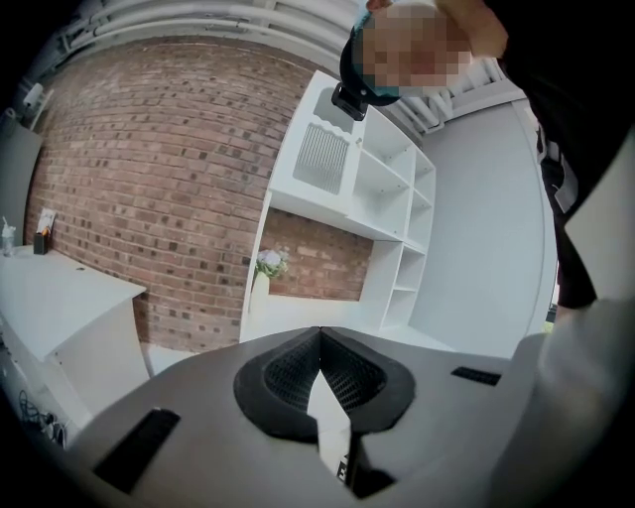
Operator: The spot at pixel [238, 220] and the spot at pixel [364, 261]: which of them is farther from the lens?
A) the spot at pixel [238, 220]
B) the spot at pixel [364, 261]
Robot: B)
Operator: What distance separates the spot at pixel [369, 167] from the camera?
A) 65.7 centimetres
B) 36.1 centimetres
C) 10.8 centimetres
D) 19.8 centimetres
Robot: A)
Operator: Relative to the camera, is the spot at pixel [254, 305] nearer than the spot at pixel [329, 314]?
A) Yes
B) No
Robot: A)
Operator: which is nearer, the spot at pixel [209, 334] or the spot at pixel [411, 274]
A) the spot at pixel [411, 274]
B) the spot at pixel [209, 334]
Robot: B)
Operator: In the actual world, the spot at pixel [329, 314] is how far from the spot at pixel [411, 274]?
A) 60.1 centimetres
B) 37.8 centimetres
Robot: A)
